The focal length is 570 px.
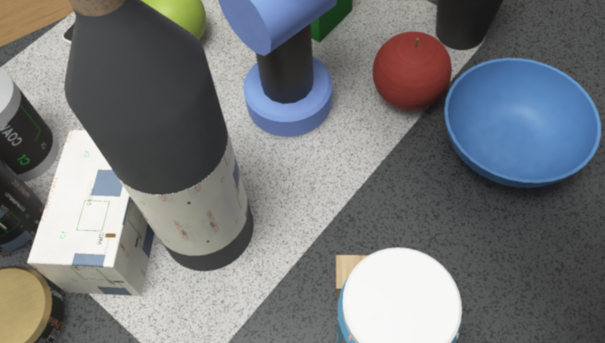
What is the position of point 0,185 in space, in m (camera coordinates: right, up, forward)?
(-0.259, -0.012, 0.487)

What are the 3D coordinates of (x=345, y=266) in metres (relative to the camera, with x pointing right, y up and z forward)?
(0.037, -0.082, 0.494)

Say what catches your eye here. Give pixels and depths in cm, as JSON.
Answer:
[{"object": "jar", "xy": [398, 307], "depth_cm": 35.1}, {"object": "bowl", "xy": [521, 122], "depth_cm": 59.0}, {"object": "box", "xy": [91, 227], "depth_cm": 47.0}]

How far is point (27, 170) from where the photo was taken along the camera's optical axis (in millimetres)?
574

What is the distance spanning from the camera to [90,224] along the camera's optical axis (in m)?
0.472

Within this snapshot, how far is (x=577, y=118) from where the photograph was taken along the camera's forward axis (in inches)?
21.95

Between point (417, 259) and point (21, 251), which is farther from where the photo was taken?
point (21, 251)

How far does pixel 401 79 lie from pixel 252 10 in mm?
174

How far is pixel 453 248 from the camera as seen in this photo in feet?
1.738

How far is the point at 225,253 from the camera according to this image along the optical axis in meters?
0.509

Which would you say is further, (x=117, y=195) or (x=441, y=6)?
(x=441, y=6)

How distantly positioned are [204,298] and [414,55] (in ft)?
0.993

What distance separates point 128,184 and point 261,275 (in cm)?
17.8

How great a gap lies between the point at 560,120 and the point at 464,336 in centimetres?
24.1

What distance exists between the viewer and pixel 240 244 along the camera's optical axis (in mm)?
521

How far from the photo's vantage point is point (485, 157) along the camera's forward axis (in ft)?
1.874

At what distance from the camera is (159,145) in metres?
0.344

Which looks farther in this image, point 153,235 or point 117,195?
point 153,235
